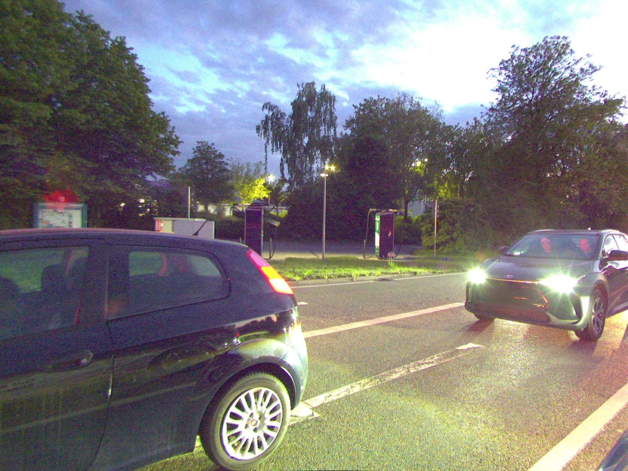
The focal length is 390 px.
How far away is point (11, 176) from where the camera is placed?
56.0ft

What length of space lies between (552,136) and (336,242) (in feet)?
62.5

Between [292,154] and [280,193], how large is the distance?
21.9m

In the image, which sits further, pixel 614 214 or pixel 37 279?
pixel 614 214

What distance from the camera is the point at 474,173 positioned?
53.3 m

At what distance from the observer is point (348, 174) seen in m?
36.5

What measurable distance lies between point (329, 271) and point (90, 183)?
43.7 feet

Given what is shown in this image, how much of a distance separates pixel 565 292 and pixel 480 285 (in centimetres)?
117

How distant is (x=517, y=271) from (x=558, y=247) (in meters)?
2.38

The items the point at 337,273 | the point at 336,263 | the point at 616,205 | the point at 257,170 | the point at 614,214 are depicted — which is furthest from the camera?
the point at 257,170

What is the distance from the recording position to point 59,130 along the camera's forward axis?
19.2 meters

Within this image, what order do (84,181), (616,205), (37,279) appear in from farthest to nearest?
(616,205) → (84,181) → (37,279)

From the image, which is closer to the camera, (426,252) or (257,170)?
(426,252)

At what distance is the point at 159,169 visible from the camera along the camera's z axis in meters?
24.0

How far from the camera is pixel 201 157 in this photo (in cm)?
4566

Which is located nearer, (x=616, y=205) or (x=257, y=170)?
(x=616, y=205)

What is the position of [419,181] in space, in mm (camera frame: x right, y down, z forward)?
(11057, -5395, 40203)

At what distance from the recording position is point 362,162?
121 ft

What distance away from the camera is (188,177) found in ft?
145

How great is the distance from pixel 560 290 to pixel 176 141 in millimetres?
22119

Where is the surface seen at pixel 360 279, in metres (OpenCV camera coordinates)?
(1.48, 1.32, 12.08)

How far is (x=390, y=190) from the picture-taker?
133 feet

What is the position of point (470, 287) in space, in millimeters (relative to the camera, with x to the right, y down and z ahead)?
(2653, 850, 6463)
